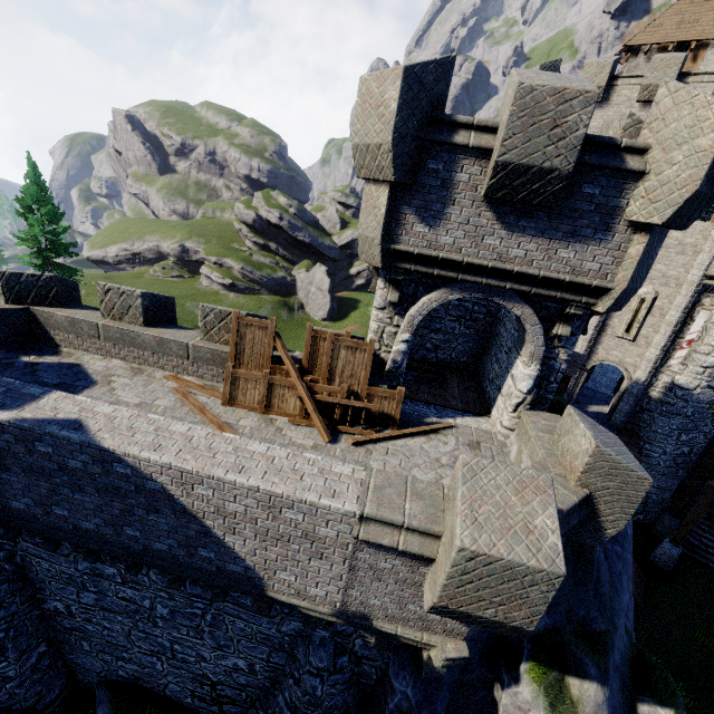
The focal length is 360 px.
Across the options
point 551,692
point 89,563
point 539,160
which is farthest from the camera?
point 89,563

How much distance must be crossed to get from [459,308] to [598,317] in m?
11.0

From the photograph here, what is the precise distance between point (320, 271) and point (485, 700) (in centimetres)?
5615

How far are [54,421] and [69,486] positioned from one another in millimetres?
1270

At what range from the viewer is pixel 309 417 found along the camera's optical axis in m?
8.92

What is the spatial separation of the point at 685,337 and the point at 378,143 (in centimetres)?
1878

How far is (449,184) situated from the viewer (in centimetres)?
720

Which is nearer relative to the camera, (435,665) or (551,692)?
(435,665)

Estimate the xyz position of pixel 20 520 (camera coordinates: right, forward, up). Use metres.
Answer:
(-6.63, 7.04, -3.22)

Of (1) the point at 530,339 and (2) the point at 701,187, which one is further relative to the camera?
(1) the point at 530,339

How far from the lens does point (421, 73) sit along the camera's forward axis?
6.37m

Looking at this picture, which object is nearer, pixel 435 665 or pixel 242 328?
pixel 435 665

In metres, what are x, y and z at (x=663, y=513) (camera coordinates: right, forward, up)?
(18.55, 21.62, -9.49)

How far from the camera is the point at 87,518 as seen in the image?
6.67 meters

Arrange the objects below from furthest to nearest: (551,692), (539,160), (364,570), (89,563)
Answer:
(89,563) > (551,692) > (539,160) > (364,570)

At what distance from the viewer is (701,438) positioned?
18844mm

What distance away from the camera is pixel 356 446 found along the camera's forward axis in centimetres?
834

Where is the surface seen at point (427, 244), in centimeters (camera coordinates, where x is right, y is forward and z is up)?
(153, 771, 242)

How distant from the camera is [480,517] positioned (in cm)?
475

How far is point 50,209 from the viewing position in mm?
31984

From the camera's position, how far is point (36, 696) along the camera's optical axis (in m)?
9.46

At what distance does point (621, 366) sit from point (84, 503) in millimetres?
22832

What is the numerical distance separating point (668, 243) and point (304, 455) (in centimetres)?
2006
